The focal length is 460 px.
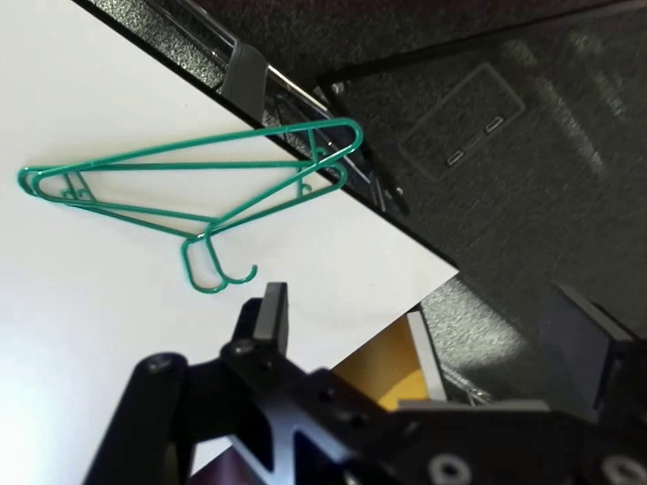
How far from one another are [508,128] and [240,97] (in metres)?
0.910

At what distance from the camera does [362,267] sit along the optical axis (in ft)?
2.352

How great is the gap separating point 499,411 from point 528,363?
92.66 inches

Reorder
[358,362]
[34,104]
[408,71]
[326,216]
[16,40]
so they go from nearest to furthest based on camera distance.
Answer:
[16,40] → [34,104] → [326,216] → [358,362] → [408,71]

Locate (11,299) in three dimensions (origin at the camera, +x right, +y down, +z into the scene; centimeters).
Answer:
(-48.0, 8.7, 70.6)

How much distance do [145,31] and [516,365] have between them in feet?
6.697

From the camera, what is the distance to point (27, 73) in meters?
0.504

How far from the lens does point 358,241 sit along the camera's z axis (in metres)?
0.683

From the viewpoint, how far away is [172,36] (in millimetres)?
1164

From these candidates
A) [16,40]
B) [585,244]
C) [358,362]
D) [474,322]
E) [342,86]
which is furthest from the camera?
[474,322]

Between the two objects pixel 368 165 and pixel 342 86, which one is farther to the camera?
pixel 368 165

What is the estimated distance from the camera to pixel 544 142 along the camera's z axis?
1435 mm

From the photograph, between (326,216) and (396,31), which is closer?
(326,216)

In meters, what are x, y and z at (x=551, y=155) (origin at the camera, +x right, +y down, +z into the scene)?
(0.721, -0.276, 1.464)

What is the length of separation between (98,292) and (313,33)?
849mm

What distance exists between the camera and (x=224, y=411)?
4.43 inches

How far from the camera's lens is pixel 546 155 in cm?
146.3

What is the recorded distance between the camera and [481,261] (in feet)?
5.718

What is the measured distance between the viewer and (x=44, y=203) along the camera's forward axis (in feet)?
1.988

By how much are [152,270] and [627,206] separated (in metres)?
1.600

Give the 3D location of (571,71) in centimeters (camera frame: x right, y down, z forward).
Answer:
(69.6, -48.1, 129.8)

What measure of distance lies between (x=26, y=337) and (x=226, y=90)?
54.0cm
